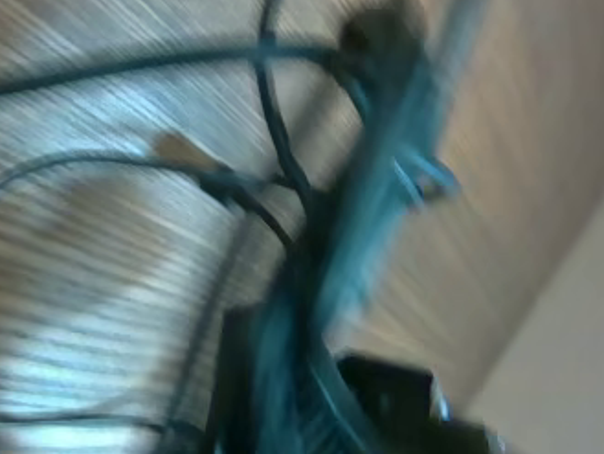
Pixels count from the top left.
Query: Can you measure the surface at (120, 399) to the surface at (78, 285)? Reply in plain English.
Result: That's roughly 7.9 cm.
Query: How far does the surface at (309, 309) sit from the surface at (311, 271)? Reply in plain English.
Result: The distance is about 0.9 cm.
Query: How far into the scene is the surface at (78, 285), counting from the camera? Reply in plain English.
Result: Around 22.5 cm.
